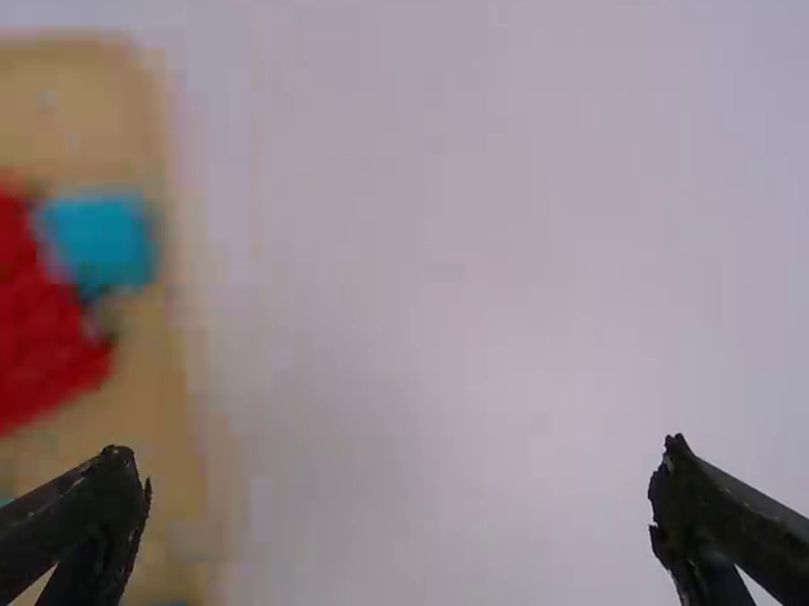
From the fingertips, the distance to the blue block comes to 175 mm.
